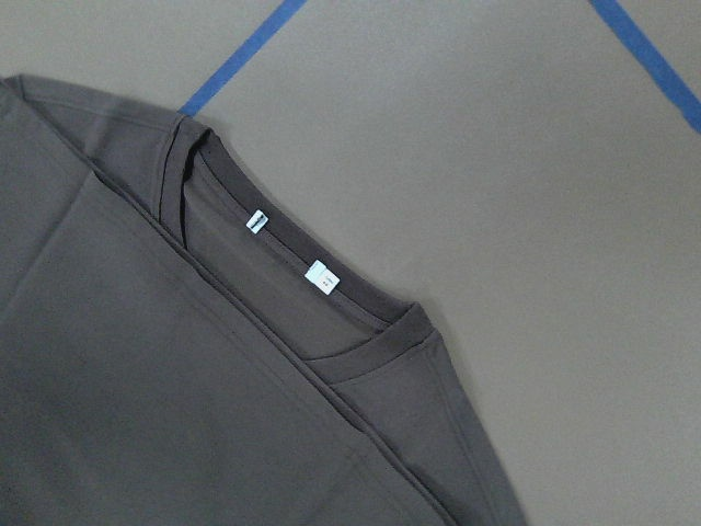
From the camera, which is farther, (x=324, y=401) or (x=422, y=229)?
(x=324, y=401)

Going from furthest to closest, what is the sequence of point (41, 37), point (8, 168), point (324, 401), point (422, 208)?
point (8, 168), point (41, 37), point (324, 401), point (422, 208)

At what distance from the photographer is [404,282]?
0.296 metres

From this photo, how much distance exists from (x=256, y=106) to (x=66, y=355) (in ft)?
0.756

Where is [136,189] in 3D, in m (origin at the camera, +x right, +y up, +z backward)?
(-0.143, 0.048, -0.337)

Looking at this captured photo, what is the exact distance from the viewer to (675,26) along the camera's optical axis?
0.247 metres

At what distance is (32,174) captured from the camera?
0.360 metres

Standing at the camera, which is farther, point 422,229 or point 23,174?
point 23,174

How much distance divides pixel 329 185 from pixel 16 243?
0.245 m

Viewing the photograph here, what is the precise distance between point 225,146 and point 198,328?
0.120m

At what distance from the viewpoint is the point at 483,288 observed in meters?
0.285

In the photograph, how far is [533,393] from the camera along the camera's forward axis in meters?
0.284

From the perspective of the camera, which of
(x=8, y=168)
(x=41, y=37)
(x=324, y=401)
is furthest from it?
(x=8, y=168)

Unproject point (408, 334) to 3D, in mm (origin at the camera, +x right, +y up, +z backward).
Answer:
(33, -43, -299)

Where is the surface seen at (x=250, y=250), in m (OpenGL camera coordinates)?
(-0.064, 0.007, -0.319)

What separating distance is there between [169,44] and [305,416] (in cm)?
24.9

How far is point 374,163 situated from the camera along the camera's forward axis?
0.293m

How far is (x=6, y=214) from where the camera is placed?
0.371 m

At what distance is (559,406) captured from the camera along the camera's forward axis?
0.921 ft

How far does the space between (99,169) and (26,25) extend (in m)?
0.112

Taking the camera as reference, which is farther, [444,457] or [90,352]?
[90,352]

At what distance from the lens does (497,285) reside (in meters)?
0.283

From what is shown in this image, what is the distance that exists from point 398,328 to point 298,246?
7.8cm
